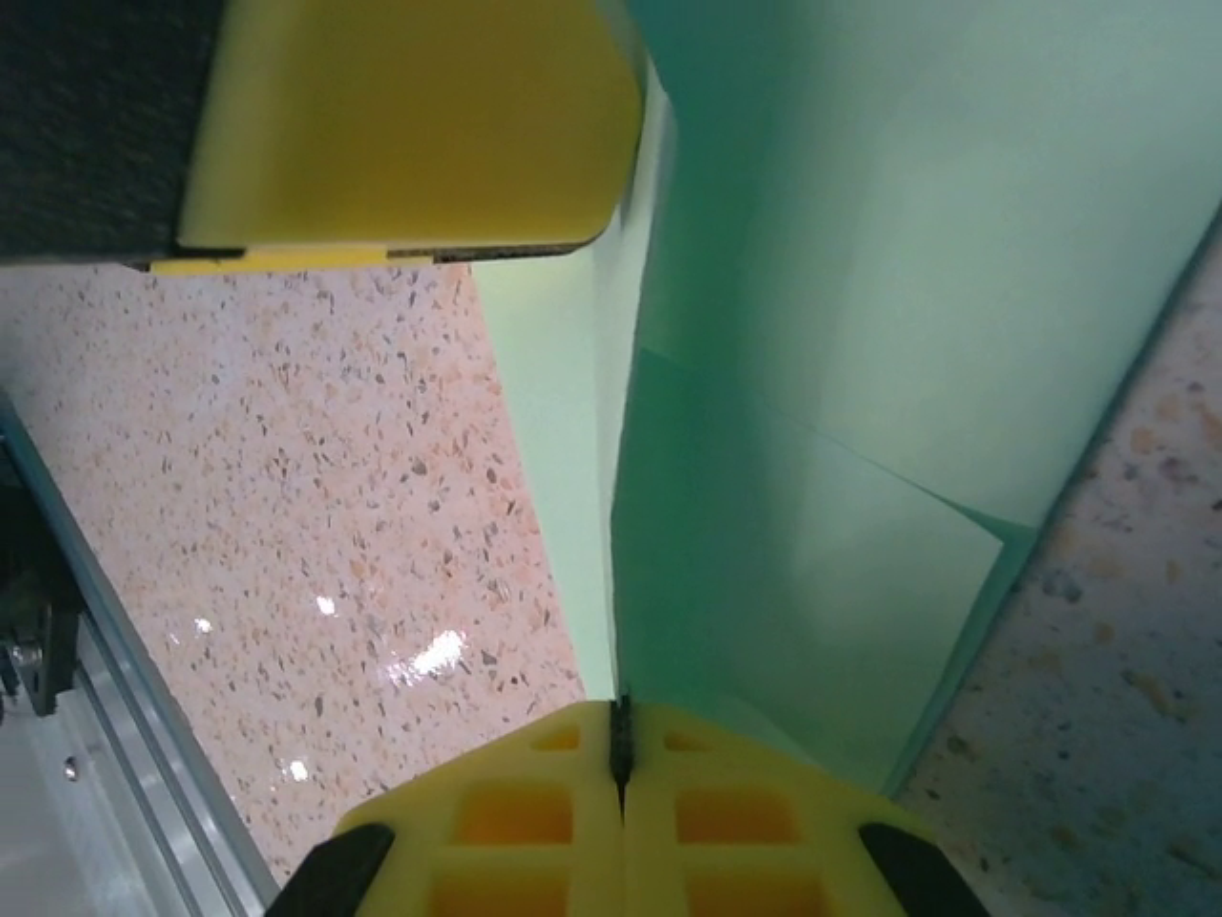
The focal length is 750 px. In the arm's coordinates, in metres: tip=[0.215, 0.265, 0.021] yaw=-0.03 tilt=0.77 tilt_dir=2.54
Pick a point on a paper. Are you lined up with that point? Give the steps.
Paper: at (860, 287)
Where the gripper would land, going straight down: (693, 706)
Error right in the image ≈ 0.023 m
Error up in the image ≈ 0.056 m
Image right, in the arm's axes = (cos(yaw), sin(yaw)) = (cos(-0.03), sin(-0.03)) = (1.000, -0.030)
Image up, in the arm's axes = (-sin(yaw), cos(yaw)) = (0.030, 1.000)
Move = error right × image right + error up × image up = 0.023 × (1.000, -0.030) + 0.056 × (0.030, 1.000) = (0.025, 0.055) m
Target = tip + move = (0.215, 0.265) + (0.025, 0.055) = (0.240, 0.320) m
Length of the move = √(0.025² + 0.055²) = 0.060 m
Lined up (within 0.02 m)? 0.060 ≥ 0.02, so no
